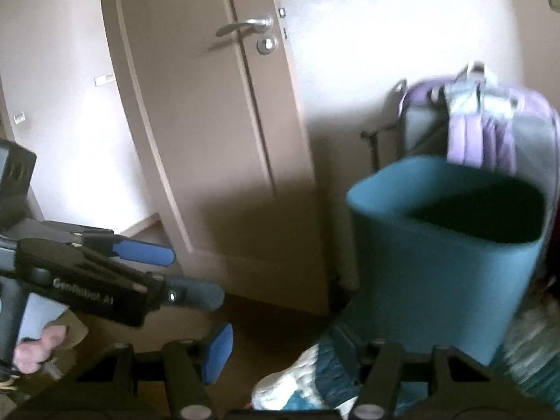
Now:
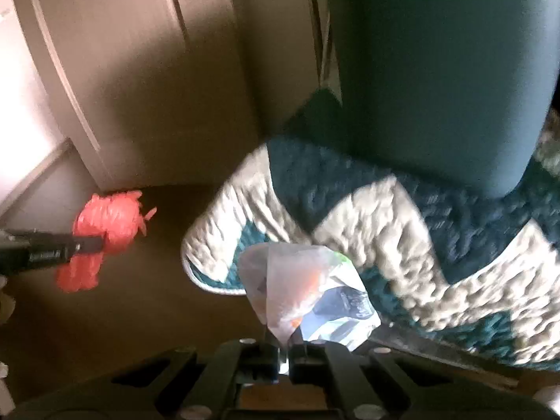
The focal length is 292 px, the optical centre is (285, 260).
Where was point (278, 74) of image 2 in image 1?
[347, 231]
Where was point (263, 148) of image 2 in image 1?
[314, 347]
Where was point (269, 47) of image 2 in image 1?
[342, 208]
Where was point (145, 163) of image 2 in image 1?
[231, 275]
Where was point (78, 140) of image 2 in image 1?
[174, 238]
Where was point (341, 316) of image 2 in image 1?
out of view
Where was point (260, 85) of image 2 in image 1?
[332, 237]
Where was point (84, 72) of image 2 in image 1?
[185, 187]
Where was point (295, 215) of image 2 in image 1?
[322, 400]
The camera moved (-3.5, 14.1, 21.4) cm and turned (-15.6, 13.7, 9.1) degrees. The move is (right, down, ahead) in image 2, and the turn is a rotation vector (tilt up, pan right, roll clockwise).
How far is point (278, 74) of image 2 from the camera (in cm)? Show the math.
Match in image 1: (347, 231)
Lens distortion: too large to triangulate
Depth ≈ 65.9 cm
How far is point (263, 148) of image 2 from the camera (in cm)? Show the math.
Match in image 1: (314, 347)
Lens distortion: too large to triangulate
Depth ≈ 31.8 cm
